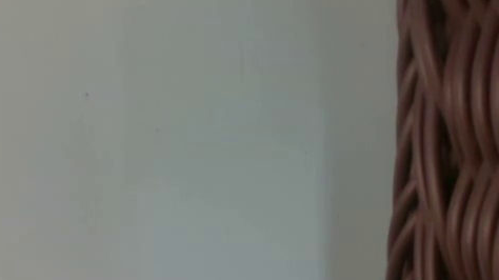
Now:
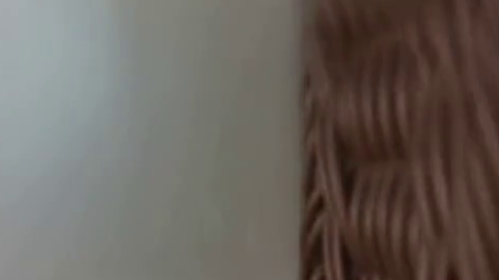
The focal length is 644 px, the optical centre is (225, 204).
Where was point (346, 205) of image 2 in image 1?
moved
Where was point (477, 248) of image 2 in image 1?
out of view
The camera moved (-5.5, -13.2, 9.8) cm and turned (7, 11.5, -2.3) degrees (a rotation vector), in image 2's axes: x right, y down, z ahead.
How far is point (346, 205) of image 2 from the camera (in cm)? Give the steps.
In image 1: it moved, so can't triangulate
Depth ≈ 11.6 cm
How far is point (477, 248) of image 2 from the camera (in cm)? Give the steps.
In image 1: out of view, so can't triangulate
Depth ≈ 9.0 cm
